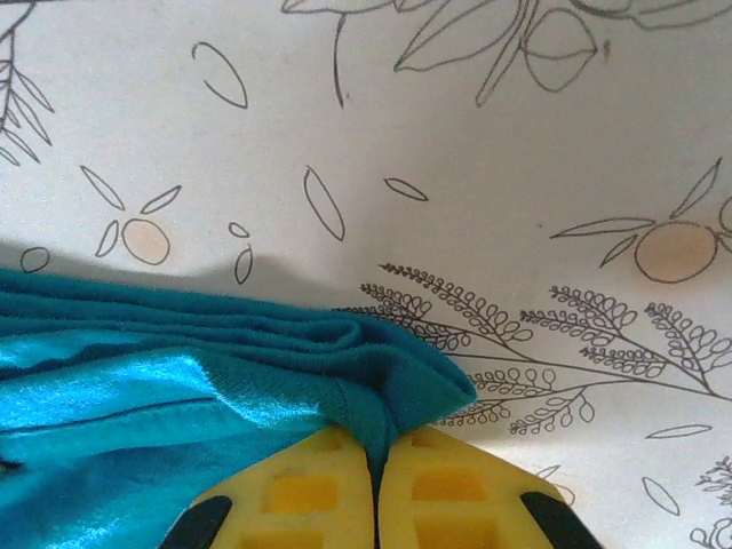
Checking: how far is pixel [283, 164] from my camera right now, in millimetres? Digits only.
71
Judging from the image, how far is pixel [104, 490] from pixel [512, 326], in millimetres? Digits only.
101
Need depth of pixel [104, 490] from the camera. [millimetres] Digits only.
104
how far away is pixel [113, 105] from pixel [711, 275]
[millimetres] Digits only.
99
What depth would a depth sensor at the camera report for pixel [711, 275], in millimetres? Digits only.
69
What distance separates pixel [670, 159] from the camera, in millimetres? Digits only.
63
